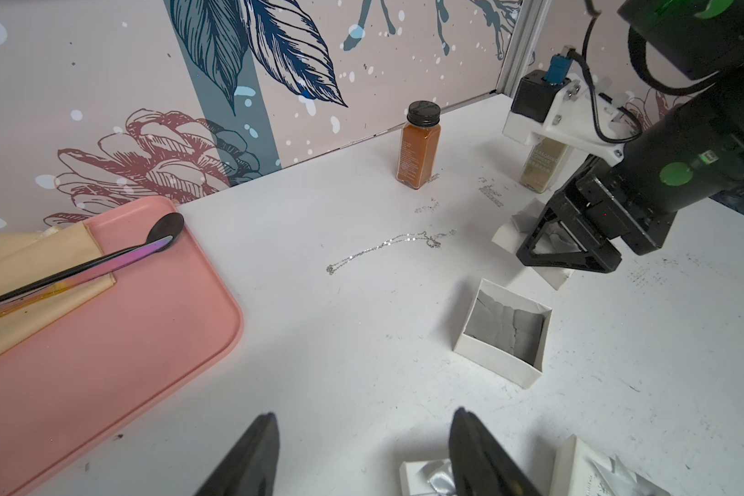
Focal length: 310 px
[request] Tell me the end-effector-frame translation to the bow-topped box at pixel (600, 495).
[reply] right by 15.7 cm, then down by 13.9 cm, then forward by 5.0 cm
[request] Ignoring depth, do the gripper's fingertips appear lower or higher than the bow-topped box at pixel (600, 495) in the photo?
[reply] higher
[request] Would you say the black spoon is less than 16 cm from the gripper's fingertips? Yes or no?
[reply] no
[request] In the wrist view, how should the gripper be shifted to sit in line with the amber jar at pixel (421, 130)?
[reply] right by 7.7 cm, then up by 3.8 cm
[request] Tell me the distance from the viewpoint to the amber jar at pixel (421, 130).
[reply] about 40.4 cm
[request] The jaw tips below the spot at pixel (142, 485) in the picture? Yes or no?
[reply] no
